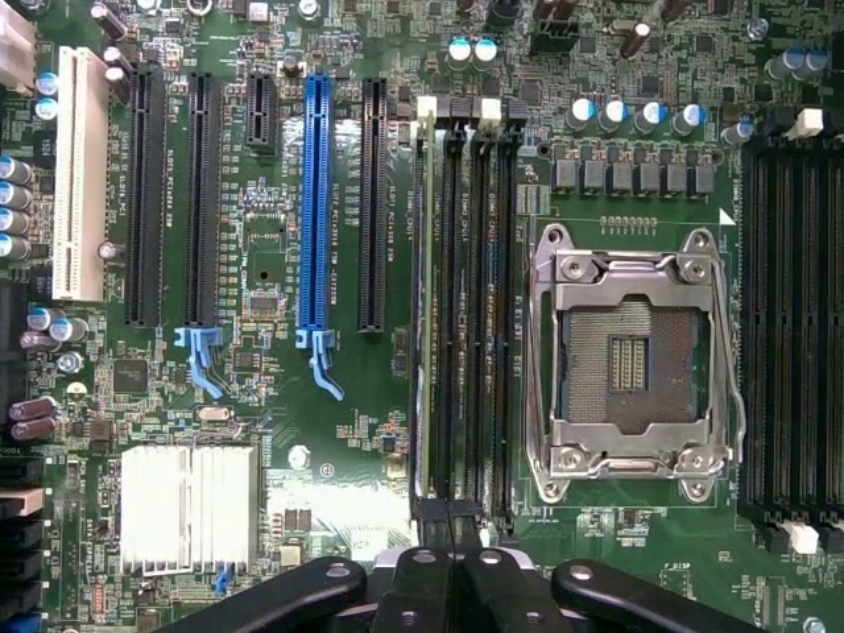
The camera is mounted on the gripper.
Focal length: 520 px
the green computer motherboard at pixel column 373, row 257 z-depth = 189 millimetres
